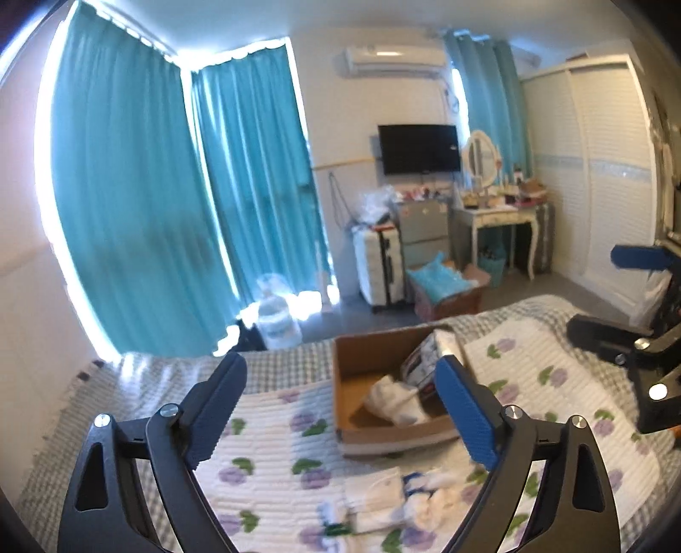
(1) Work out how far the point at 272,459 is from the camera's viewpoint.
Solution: About 1.2 feet.
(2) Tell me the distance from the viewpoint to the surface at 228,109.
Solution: About 5.6 feet.
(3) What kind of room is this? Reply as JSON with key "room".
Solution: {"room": "bedroom"}
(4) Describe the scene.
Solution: An open cardboard box with some items inside sits on a bed with a floral cover, and a few white items lie in front of it. Black and blue gripper fingers reach in from the edges of the view. Behind the bed are teal curtains, a wall-mounted TV, an air conditioner, a white suitcase, a dressing table with a mirror and a white wardrobe.
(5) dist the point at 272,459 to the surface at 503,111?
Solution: About 9.5 feet.
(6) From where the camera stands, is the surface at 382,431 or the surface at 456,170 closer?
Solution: The surface at 382,431.
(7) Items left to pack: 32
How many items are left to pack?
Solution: 32 items
